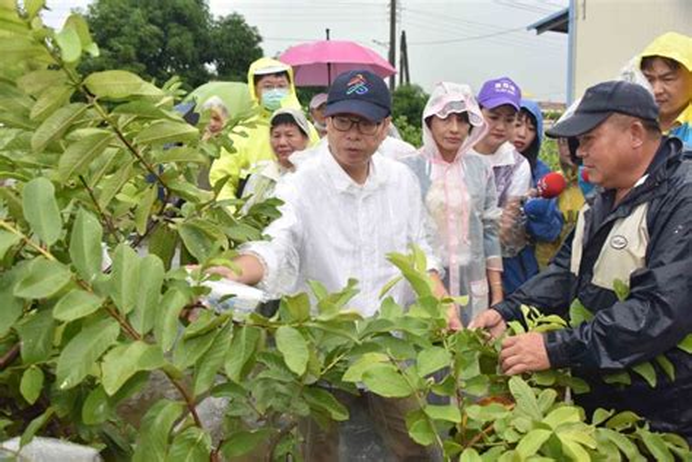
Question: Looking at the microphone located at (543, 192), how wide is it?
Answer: 0.08 m

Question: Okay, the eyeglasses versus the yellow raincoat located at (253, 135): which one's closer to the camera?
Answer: the eyeglasses

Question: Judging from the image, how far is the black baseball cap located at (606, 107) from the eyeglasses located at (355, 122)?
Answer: 0.79 m

